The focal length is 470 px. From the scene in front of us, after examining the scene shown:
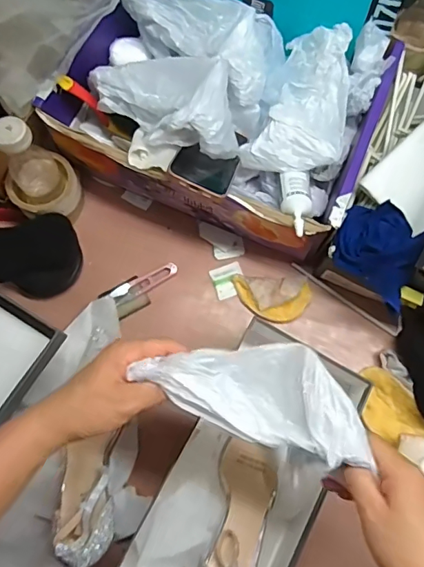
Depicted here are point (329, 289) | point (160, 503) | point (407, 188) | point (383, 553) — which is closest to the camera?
point (383, 553)

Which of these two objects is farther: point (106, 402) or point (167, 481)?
point (167, 481)

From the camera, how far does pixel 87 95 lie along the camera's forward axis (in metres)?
0.601

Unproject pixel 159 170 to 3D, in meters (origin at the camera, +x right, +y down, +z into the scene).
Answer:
(-0.062, -0.134, 0.544)

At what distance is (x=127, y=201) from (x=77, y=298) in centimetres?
15.7

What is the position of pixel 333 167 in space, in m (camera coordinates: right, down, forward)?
(0.159, -0.152, 0.592)

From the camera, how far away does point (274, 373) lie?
0.405 metres

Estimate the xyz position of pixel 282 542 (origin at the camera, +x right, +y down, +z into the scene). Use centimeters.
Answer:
(8.3, 30.0, 57.6)

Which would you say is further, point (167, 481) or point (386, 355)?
point (386, 355)

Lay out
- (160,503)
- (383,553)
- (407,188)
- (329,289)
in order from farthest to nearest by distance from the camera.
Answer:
1. (329,289)
2. (407,188)
3. (160,503)
4. (383,553)

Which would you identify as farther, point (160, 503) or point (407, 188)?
point (407, 188)

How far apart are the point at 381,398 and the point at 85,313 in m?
0.403

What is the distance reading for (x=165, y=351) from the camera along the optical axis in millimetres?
412

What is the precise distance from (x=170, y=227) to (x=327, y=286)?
0.794ft

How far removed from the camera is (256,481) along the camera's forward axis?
570 mm

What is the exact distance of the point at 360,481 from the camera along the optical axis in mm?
381

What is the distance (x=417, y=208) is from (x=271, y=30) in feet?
1.029

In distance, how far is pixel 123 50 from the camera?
65.3 centimetres

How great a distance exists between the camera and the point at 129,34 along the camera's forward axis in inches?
25.27

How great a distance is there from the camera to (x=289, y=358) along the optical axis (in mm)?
404

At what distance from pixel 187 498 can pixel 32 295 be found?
33.2 centimetres

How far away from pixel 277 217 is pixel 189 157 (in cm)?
12.7

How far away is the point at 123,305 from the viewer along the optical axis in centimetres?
64.8
